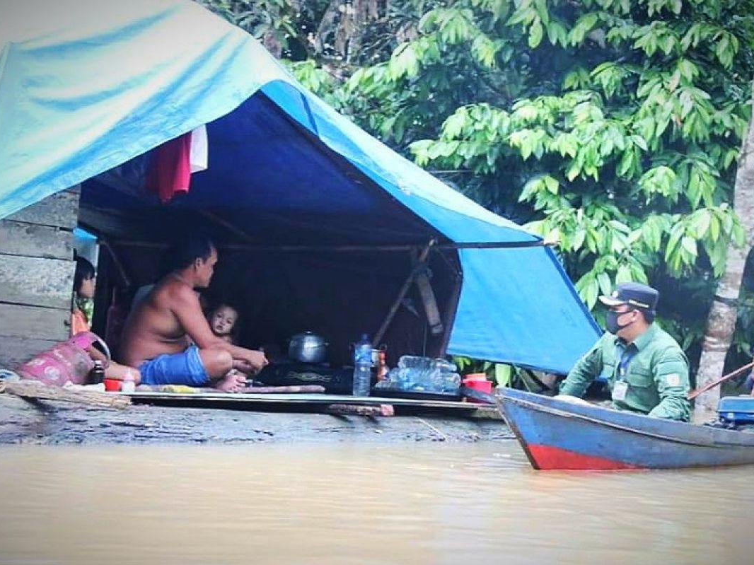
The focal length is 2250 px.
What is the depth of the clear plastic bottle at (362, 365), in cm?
1381.2
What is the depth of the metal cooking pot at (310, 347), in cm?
1500.0
